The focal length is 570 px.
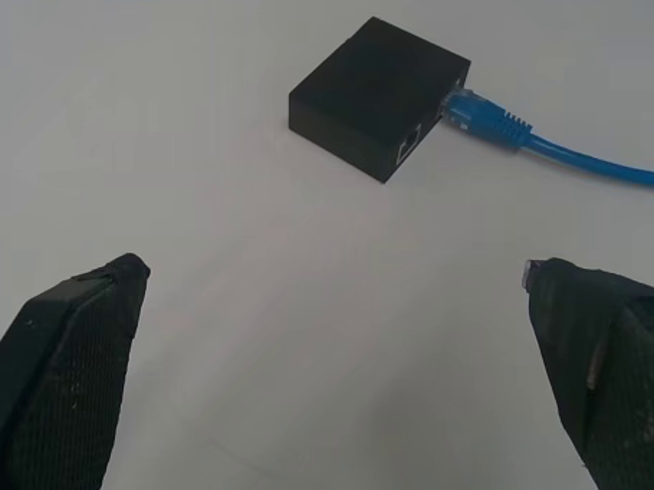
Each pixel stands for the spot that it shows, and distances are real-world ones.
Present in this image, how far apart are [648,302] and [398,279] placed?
0.11 metres

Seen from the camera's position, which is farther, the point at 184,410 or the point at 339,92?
the point at 339,92

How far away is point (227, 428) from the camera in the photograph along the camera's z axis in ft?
0.50

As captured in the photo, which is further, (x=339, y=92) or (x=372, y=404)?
(x=339, y=92)

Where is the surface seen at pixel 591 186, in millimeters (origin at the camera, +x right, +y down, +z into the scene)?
(93, -21, 205)

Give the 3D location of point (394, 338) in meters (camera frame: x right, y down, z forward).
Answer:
(0.019, 0.027, 0.168)

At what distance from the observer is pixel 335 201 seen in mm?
198

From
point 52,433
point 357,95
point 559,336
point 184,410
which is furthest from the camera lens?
point 357,95

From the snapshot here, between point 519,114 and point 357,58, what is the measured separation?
0.07m

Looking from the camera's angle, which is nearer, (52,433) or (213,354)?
(52,433)

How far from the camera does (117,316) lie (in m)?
0.09

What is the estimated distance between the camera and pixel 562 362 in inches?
3.54

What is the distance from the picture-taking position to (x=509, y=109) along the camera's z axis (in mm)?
223

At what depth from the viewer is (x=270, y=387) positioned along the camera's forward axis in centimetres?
16.1

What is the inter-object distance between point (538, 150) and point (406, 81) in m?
0.05

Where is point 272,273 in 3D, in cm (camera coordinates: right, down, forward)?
(-1.8, 0.9, 18.2)

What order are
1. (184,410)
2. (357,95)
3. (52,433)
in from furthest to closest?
(357,95), (184,410), (52,433)

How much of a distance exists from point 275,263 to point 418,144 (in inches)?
2.82

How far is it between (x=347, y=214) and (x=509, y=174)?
0.201 feet

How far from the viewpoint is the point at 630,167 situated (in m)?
0.20

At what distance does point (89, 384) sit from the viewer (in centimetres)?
7.4

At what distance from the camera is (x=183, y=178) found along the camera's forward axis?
19.9 cm
